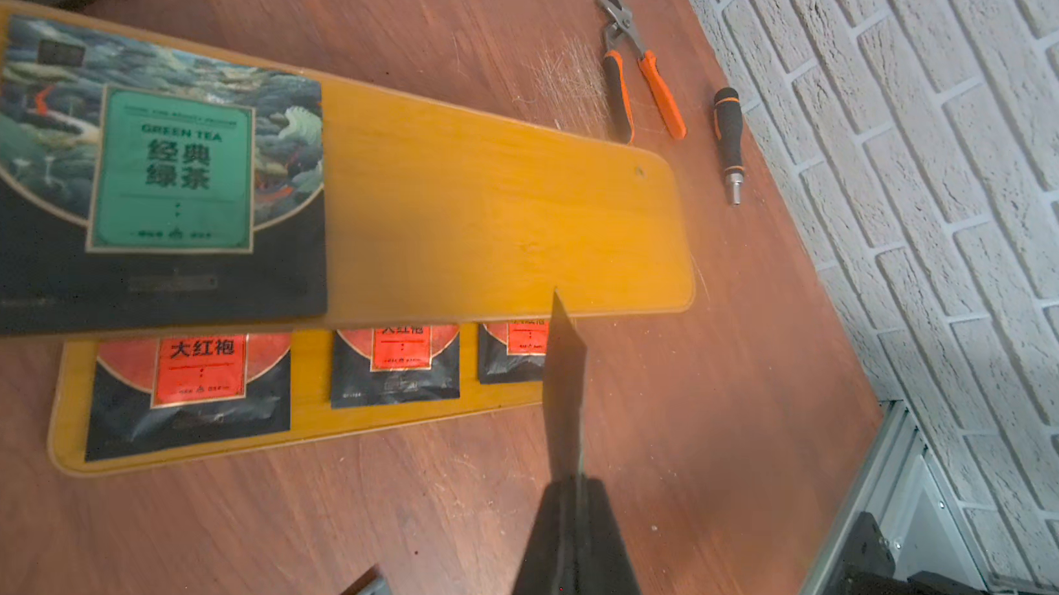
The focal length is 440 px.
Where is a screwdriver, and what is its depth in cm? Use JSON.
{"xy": [725, 99], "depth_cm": 57.6}
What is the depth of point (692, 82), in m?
0.60
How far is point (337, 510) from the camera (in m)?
0.26
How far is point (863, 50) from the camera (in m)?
0.57
